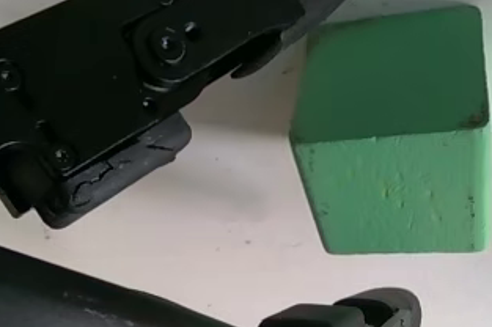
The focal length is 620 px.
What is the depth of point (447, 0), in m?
0.17
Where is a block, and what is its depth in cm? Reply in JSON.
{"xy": [398, 140], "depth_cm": 14.5}
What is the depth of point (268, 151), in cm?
22.5
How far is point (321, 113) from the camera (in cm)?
15.7
